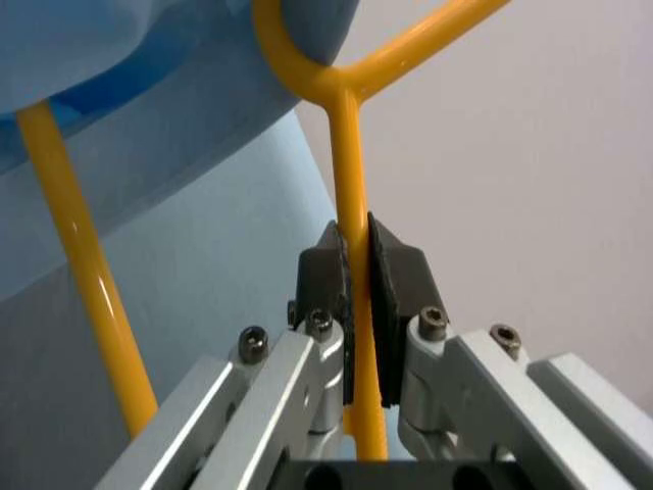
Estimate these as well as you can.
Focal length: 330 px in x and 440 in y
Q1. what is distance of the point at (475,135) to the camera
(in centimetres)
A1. Around 55.5 centimetres

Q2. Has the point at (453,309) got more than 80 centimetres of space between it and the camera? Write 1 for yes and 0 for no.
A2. 0

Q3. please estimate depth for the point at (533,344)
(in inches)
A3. Around 20.8 inches

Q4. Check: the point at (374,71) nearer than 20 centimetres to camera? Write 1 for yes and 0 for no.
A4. 1

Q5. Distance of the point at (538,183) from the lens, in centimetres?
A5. Around 53.6 centimetres

